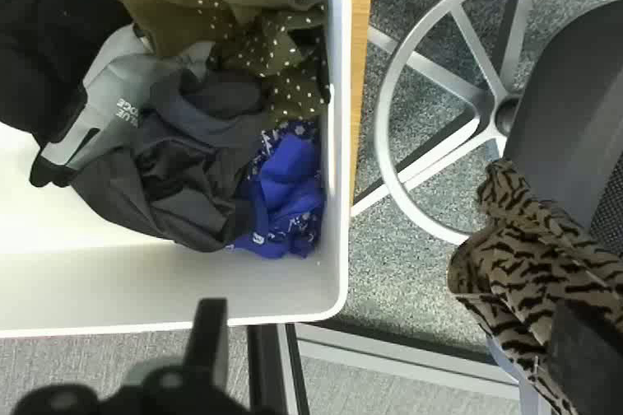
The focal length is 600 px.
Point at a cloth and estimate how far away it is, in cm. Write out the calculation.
Position in the image: (160, 185)
Edge pixels: (157, 236), (177, 73)
Size in pixels = √((177 − 157)² + (236 − 73)²) = 164 px
Actual size ≈ 14.8 cm
Distance from the camera = focal length × actual size / size in pixels = 600 × 14.8 / 164 = 54.1 cm
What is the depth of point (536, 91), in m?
0.581
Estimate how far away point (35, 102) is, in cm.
55.1
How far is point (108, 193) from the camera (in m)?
0.554
